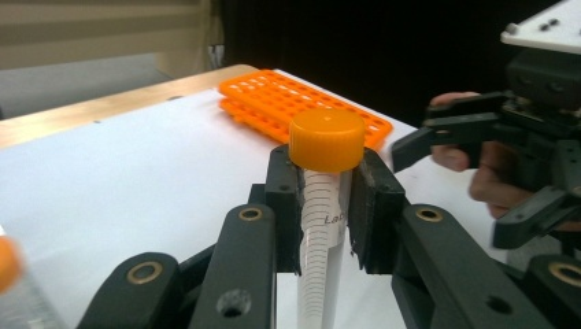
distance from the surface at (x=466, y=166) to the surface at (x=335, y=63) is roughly 108.9 cm
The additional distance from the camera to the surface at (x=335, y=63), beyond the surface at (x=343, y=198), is 113.6 cm.
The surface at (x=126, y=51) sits 150.9 cm from the camera.
